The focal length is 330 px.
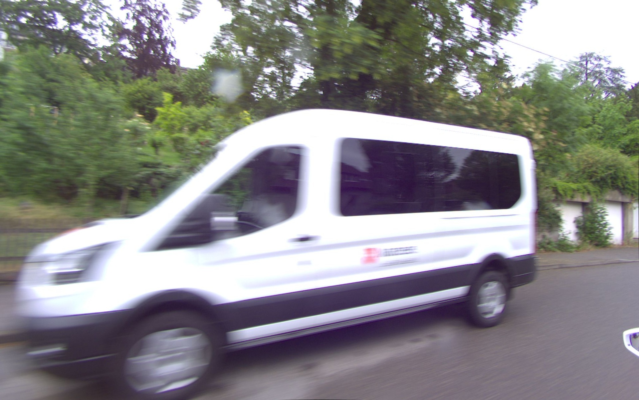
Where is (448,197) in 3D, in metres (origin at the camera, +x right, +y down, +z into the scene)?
(1.46, -0.06, 3.79)

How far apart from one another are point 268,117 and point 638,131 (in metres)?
28.9

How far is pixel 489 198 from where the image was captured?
162 inches

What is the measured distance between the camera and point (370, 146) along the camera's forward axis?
3.39m

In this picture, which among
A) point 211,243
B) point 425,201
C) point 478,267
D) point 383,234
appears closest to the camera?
point 211,243

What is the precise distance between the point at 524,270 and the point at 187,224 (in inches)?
172

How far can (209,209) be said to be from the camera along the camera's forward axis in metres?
2.52

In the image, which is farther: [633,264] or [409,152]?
[633,264]

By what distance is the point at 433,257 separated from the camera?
3.69 metres

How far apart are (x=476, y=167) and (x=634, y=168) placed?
1980 cm

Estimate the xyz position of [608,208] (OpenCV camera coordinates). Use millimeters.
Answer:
(14517, 273, 16612)

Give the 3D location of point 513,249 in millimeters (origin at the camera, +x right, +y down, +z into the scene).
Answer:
(2586, 616, 4437)

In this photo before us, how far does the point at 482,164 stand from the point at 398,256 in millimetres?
1871

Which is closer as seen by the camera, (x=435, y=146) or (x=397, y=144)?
(x=397, y=144)

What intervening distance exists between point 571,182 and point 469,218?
14665 mm

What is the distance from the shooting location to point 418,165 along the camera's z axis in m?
3.62

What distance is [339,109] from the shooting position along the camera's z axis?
324 centimetres

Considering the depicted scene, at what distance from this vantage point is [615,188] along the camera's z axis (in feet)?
53.8

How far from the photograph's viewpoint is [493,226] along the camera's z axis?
4224 mm

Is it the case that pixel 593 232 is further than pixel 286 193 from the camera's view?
Yes

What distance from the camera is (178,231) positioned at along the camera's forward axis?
7.96ft

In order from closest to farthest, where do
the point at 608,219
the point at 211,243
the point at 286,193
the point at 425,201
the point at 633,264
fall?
the point at 211,243, the point at 286,193, the point at 425,201, the point at 633,264, the point at 608,219

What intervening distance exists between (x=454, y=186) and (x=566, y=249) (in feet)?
38.2
